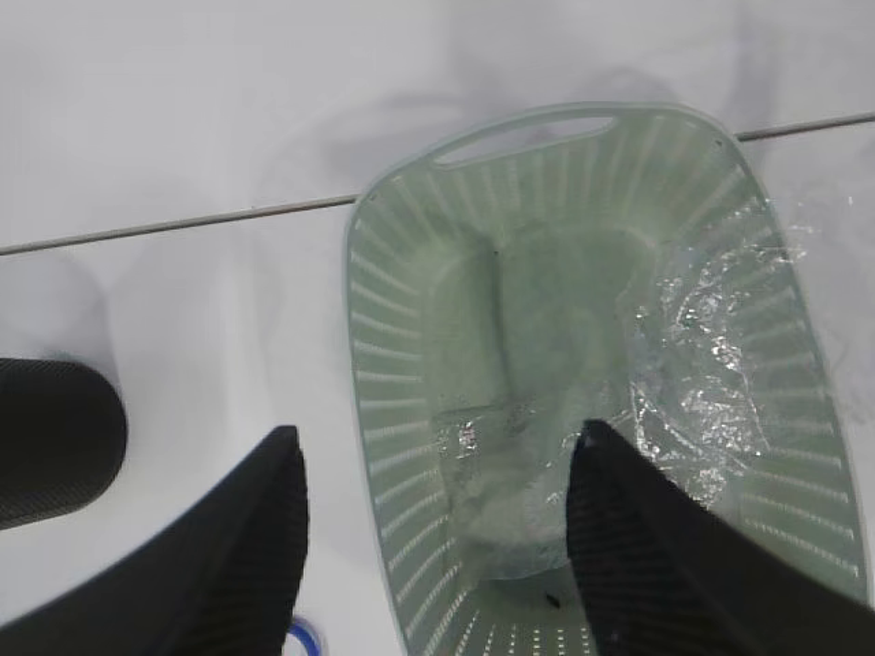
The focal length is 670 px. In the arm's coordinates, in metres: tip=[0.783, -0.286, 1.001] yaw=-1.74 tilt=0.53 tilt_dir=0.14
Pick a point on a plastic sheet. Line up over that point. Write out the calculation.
Plastic sheet: pixel (712, 368)
Where the gripper would land: (498, 385)
Error right in the picture ≈ 0.094 m
Error up in the picture ≈ 0.009 m
Picture right, in the arm's axes = (cos(yaw), sin(yaw)) = (cos(-1.74), sin(-1.74)) = (-0.168, -0.986)
Picture up, in the arm's axes = (-sin(yaw), cos(yaw)) = (0.986, -0.168)
Move = error right × picture right + error up × picture up = 0.094 × (-0.168, -0.986) + 0.009 × (0.986, -0.168) = (-0.007, -0.094) m
Target = tip + move = (0.783, -0.286) + (-0.007, -0.094) = (0.776, -0.380) m
Distance to move = √((-0.007)² + (-0.094)²) = 0.094 m
Lined up to begin with (within 0.02 m)? 0.094 ≥ 0.02, so no
